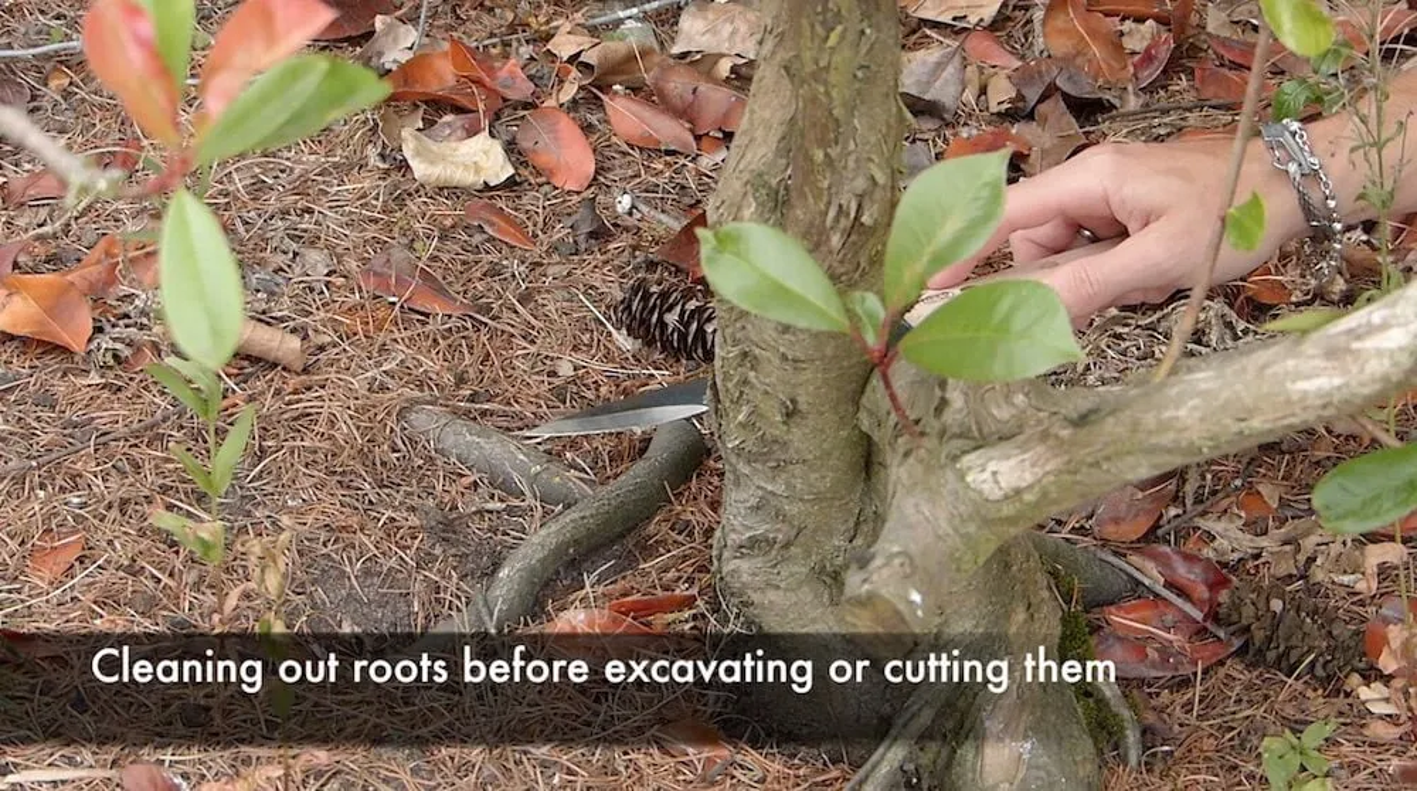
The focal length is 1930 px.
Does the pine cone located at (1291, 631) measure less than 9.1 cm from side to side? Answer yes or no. Yes
